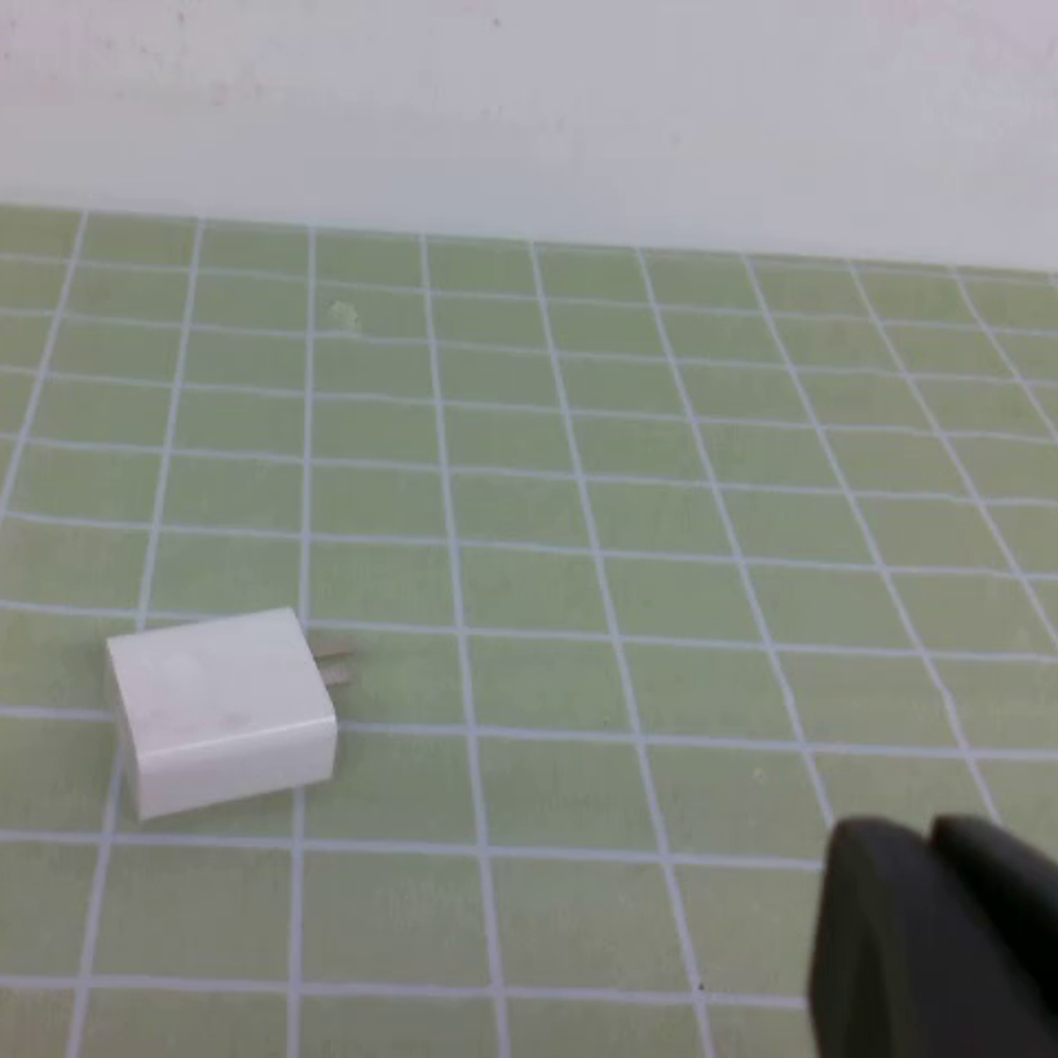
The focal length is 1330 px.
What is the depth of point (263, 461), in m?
0.383
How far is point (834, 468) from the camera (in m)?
0.409
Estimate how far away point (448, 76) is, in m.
0.443
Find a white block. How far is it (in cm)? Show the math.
Location: (223, 706)
Endpoints: (120, 730), (323, 687)
Apparent size = √((323 − 120)² + (730 − 687)²) = 208 px
Physical size ≈ 4.5 cm
Distance from the camera = focal length × physical size / apparent size = 1330 × 4.5 / 208 = 28.8 cm
